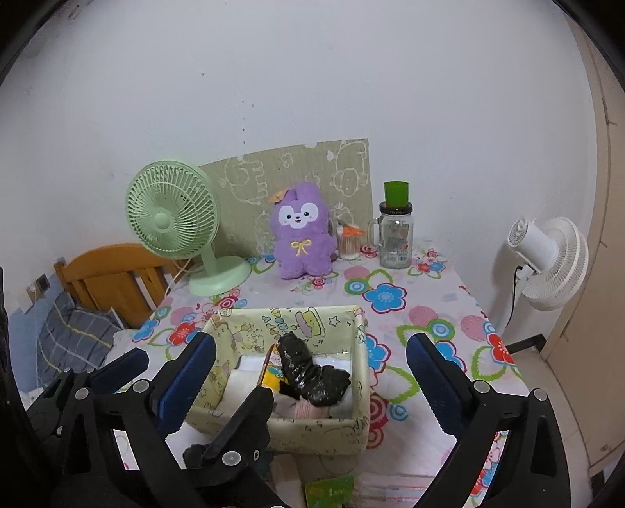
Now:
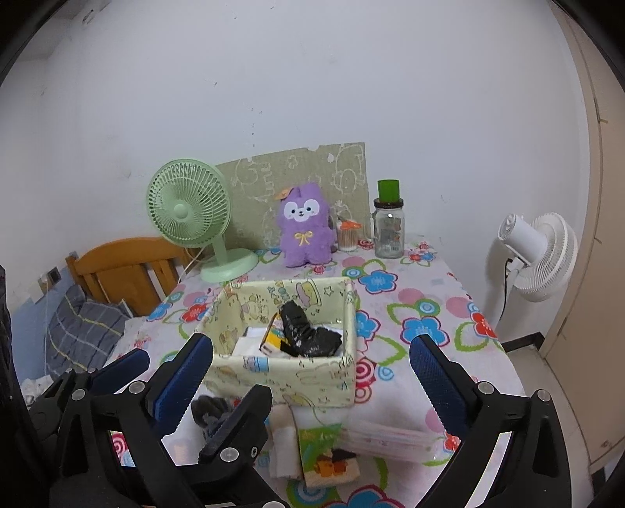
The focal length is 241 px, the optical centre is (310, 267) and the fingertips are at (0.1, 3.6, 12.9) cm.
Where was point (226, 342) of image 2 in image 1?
[217, 380]
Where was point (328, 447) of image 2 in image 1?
[338, 503]
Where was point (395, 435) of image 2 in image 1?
[411, 490]
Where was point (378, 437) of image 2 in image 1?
[394, 494]
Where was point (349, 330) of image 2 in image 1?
[363, 379]
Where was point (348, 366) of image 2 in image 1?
[363, 428]
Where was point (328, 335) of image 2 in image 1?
[335, 375]
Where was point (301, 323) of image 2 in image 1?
[303, 360]
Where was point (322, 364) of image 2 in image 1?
[332, 428]
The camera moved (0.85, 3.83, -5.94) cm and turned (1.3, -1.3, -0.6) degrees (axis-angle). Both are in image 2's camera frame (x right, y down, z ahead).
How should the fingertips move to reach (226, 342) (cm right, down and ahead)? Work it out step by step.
Same point in image 1: (217, 380)
Lens distortion: too large to triangulate
Estimated depth ≈ 32.8 cm
Right of the camera ≈ -12.4 cm
Down from the camera ≈ 11.1 cm
Offset = (right, down, depth) - fingertips = (-12.4, 11.1, 32.8) - (0.1, 3.6, 12.9) = (-12.5, 7.5, 19.9) cm
If I closed now, would that point be between the fingertips? no
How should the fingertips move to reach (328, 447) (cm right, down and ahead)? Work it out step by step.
Same point in image 1: (338, 503)
Lens distortion: too large to triangulate
Estimated depth ≈ 19.3 cm
Right of the camera ≈ 1.8 cm
Down from the camera ≈ 18.1 cm
Offset = (right, down, depth) - fingertips = (1.8, 18.1, 19.3) - (0.1, 3.6, 12.9) = (1.7, 14.5, 6.4) cm
If I closed now, would that point be between the fingertips? no
